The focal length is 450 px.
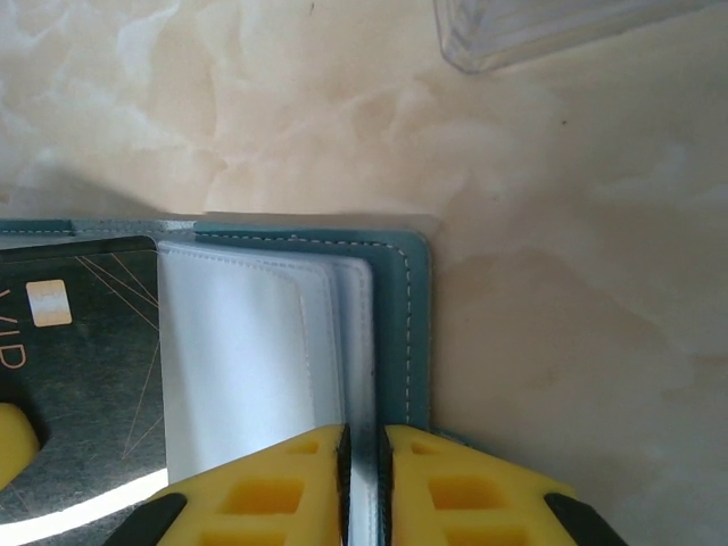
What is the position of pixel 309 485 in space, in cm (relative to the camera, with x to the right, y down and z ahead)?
(-0.8, 3.1, 6.7)

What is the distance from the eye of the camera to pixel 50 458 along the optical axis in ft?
0.372

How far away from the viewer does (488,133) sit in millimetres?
74

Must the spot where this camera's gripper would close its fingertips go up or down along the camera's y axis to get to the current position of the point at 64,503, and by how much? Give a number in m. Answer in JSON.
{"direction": "down", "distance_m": 0.025}

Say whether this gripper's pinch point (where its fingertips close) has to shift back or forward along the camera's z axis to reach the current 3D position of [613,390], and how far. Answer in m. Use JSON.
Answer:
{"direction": "back", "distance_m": 0.018}

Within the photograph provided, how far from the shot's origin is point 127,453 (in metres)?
0.117

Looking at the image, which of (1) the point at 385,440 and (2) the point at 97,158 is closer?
(1) the point at 385,440

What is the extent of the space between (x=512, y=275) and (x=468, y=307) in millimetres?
10

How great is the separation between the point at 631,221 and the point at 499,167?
22mm

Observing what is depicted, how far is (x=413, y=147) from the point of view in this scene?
8.1cm

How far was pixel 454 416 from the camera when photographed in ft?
0.294

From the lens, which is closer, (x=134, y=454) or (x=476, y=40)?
(x=476, y=40)

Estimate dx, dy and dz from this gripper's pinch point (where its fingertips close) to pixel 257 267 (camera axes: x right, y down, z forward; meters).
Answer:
(-0.023, -0.037, 0.001)

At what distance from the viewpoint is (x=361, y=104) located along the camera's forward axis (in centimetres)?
8.3

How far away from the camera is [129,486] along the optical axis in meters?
0.119

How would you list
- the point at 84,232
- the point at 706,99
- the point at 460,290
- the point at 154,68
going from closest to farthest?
the point at 706,99, the point at 460,290, the point at 154,68, the point at 84,232

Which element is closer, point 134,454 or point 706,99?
point 706,99

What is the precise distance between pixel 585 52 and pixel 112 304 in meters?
0.113

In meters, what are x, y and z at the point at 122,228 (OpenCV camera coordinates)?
(-0.066, -0.014, 0.121)

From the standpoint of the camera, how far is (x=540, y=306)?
77mm

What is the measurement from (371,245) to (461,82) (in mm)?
33

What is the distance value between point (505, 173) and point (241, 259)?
56mm

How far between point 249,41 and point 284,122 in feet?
0.059

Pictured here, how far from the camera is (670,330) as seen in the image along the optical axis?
69mm

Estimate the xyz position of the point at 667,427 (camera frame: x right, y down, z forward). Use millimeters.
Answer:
(50, 25, 73)

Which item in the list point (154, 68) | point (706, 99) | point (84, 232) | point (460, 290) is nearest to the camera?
point (706, 99)

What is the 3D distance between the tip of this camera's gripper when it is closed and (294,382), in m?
0.020
